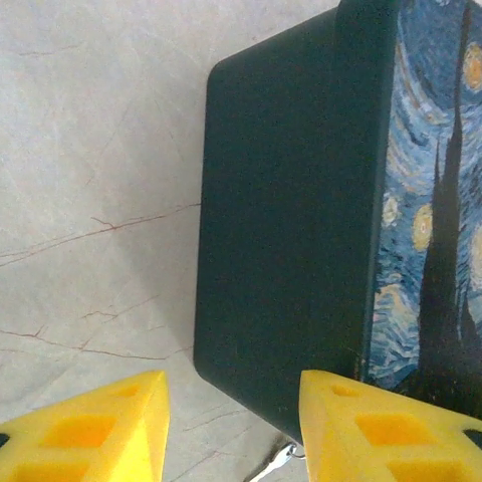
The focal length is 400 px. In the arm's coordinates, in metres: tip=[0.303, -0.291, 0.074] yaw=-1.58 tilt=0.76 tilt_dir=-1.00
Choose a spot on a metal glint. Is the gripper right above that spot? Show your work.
Metal glint: pixel (279, 460)
Spot straight below the gripper: (134, 337)
Gap right in the image: about 0.071 m
Gap up in the image: about -0.073 m
Image right, in the arm's axes = (cos(yaw), sin(yaw)) = (cos(-1.58), sin(-1.58)) = (-0.009, -1.000)
Image up, in the arm's axes = (-sin(yaw), cos(yaw)) = (1.000, -0.009)
Move = gap right * image right + gap up * image up = 0.071 * (-0.009, -1.000) + (-0.073) * (1.000, -0.009) = (-0.074, -0.070) m
New position = tip + move = (0.303, -0.291) + (-0.074, -0.070) = (0.229, -0.361) m
Distance to move = sqrt((-0.074)^2 + (-0.070)^2) = 0.102 m
Lined up (within 0.02 m)? 0.102 >= 0.02, so no
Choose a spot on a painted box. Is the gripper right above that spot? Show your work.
Painted box: pixel (297, 221)
Spot straight below the gripper: (134, 337)
Gap right in the image: about 0.024 m
Gap up in the image: about 0.039 m
Image right, in the arm's axes = (cos(yaw), sin(yaw)) = (cos(-1.58), sin(-1.58)) = (-0.009, -1.000)
Image up, in the arm's axes = (-sin(yaw), cos(yaw)) = (1.000, -0.009)
Move = gap right * image right + gap up * image up = 0.024 * (-0.009, -1.000) + 0.039 * (1.000, -0.009) = (0.039, -0.024) m
New position = tip + move = (0.303, -0.291) + (0.039, -0.024) = (0.342, -0.315) m
Distance to move = sqrt(0.039^2 + (-0.024)^2) = 0.046 m
Lined up (within 0.02 m)? 0.046 >= 0.02, so no
